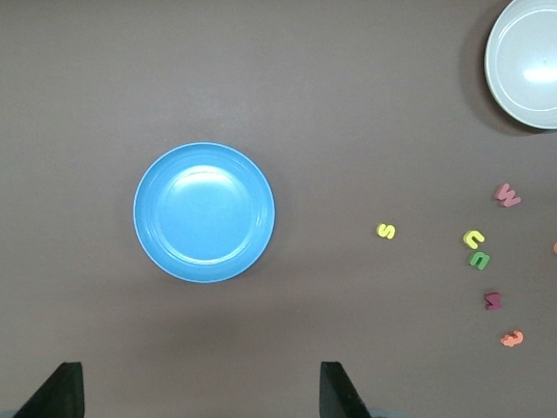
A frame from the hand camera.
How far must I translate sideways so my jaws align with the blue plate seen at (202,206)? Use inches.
left 1.1 in

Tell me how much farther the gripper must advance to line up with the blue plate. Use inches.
roughly 16.7 in

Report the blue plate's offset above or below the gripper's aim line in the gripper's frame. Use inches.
up 1.7 in

